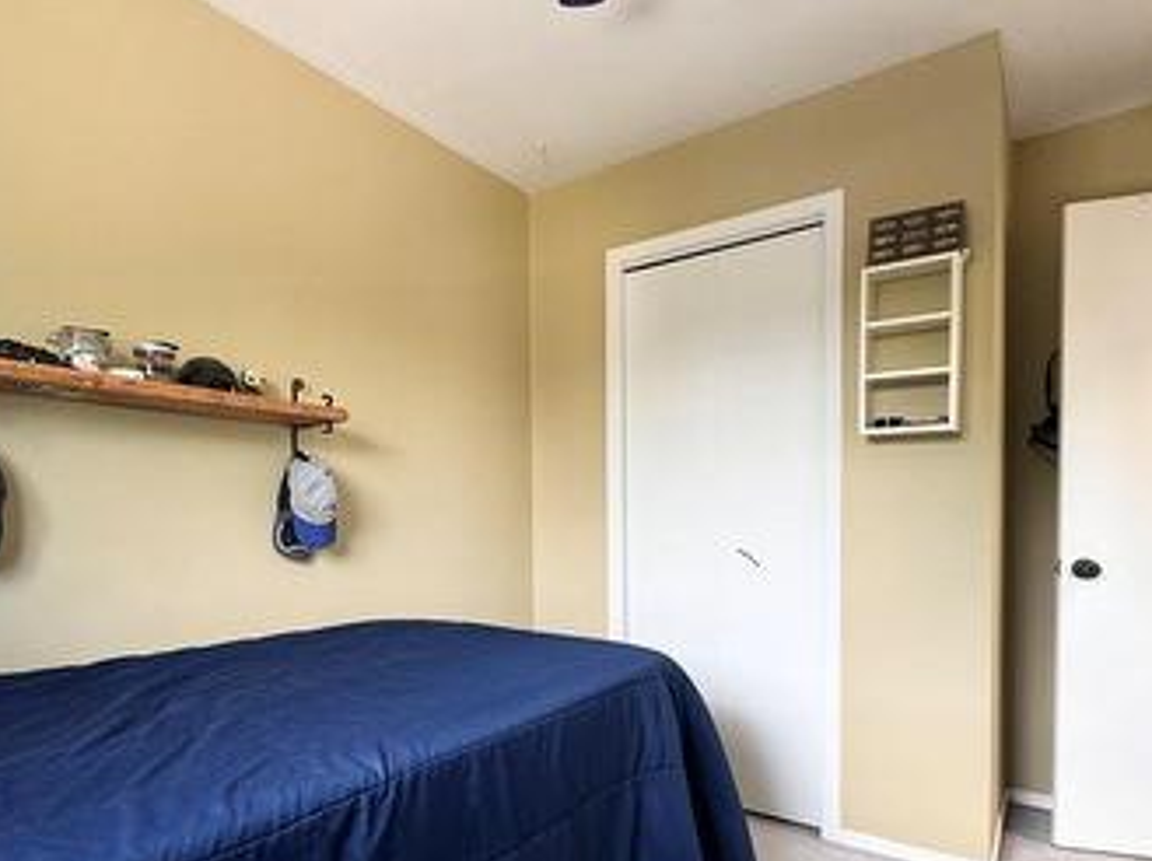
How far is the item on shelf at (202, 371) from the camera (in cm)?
194.0
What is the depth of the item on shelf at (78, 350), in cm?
169.1
